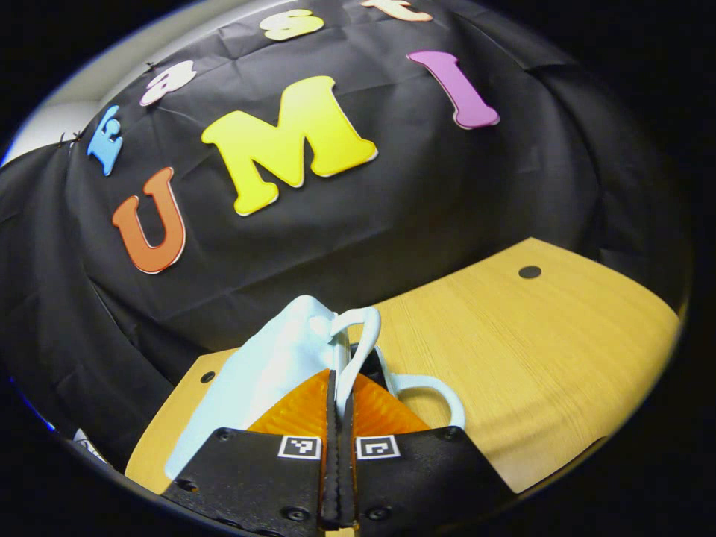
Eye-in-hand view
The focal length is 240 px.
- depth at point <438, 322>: 0.42 metres
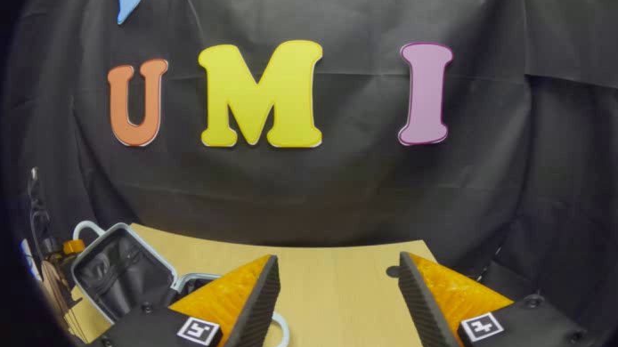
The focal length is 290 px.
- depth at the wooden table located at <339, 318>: 0.62 metres
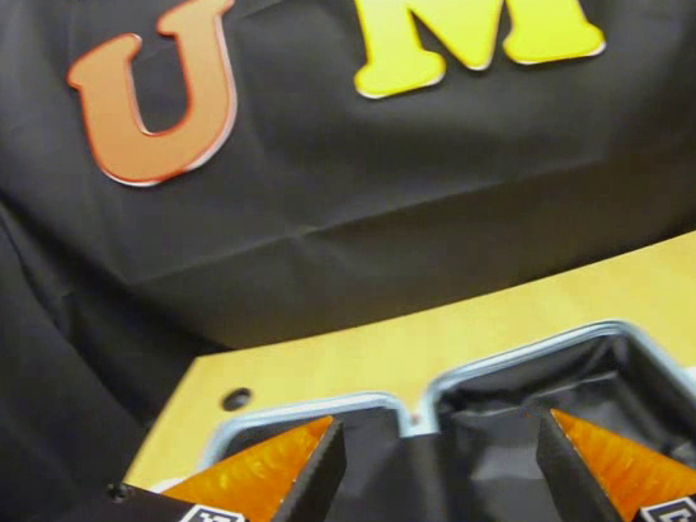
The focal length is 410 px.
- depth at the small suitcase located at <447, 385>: 0.34 metres
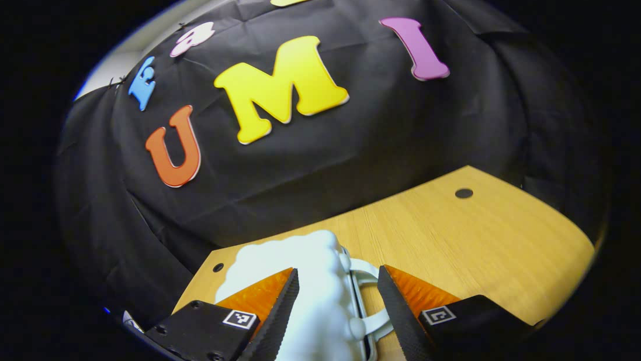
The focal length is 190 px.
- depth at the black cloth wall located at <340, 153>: 0.51 metres
